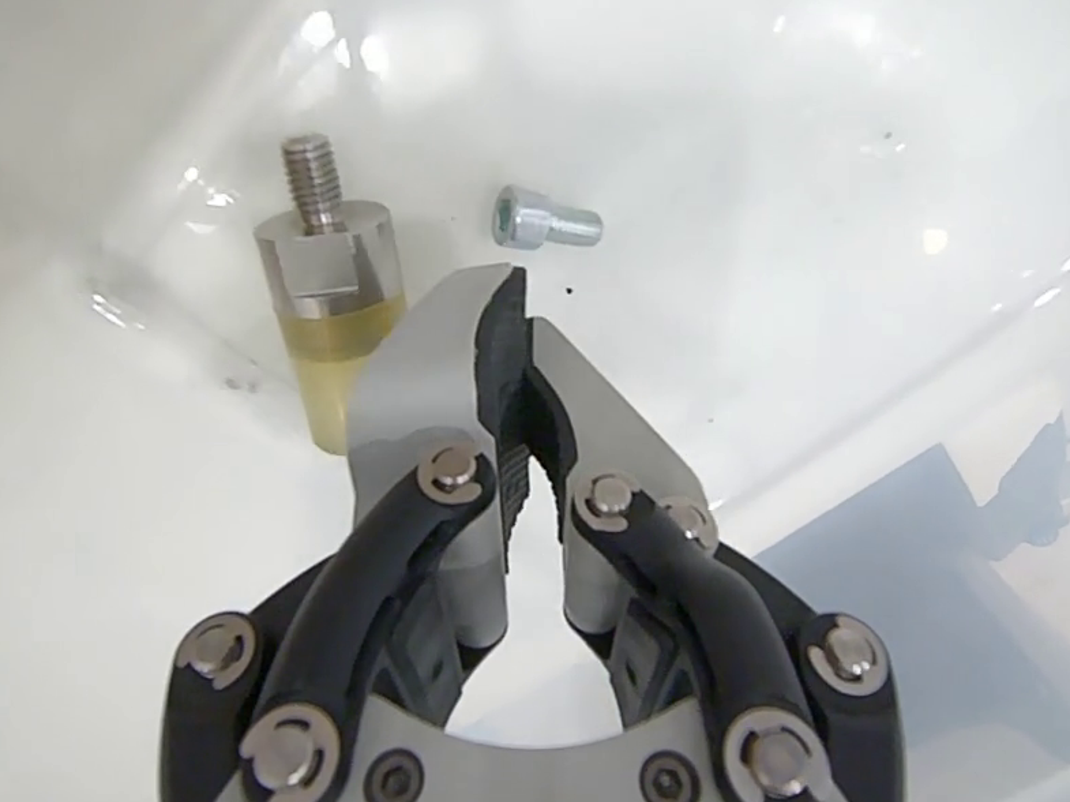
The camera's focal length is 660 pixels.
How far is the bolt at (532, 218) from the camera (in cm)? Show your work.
True size ≈ 2.4 cm
Opposite edges: (493, 214), (603, 228)
Apparent size = √((603 − 493)² + (228 − 214)²) = 111 px
Distance from the camera = focal length × true size ÷ apparent size = 660 × 2.4 ÷ 111 = 14.3 cm
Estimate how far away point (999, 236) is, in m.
0.16
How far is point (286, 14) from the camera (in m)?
0.11
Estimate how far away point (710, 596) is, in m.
0.07
